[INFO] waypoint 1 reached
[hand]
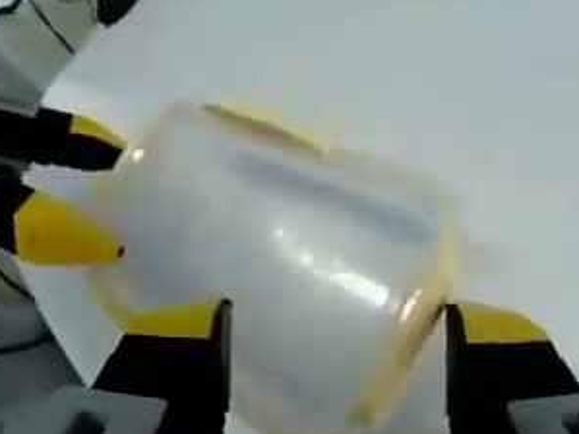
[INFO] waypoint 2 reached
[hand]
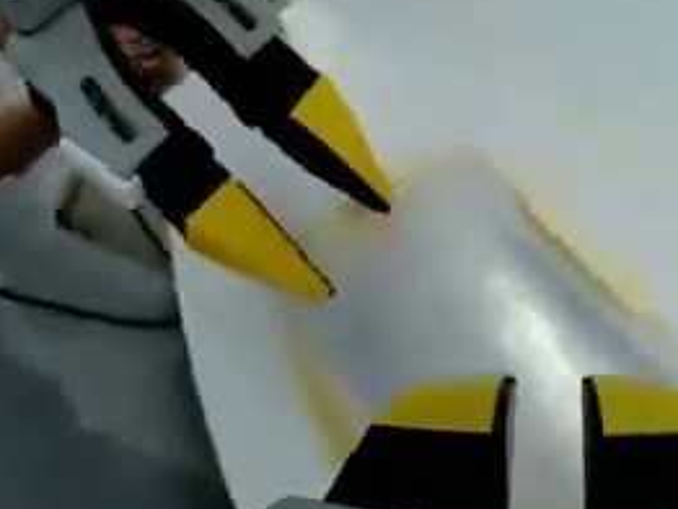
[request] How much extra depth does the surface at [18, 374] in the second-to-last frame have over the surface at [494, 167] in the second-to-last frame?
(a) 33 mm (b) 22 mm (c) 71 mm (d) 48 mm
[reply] (c) 71 mm
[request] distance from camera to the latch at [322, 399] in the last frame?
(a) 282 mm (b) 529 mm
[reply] (a) 282 mm
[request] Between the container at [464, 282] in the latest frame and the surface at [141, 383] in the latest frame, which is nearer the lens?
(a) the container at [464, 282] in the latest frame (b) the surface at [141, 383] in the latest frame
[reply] (a) the container at [464, 282] in the latest frame
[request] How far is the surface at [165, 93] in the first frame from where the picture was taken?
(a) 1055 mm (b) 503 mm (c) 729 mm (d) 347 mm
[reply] (d) 347 mm
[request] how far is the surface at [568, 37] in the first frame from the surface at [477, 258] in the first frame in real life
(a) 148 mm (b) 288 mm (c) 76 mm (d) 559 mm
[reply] (a) 148 mm
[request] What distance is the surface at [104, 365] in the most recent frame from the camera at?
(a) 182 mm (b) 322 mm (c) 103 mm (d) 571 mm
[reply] (b) 322 mm
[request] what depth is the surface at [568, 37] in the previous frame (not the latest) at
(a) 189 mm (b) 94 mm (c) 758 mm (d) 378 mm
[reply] (a) 189 mm
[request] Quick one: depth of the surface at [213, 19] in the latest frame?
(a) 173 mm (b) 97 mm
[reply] (a) 173 mm
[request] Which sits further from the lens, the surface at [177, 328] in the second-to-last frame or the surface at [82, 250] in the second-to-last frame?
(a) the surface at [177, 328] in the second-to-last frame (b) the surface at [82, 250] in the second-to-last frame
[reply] (b) the surface at [82, 250] in the second-to-last frame
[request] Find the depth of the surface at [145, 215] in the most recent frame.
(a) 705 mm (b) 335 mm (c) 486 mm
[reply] (a) 705 mm
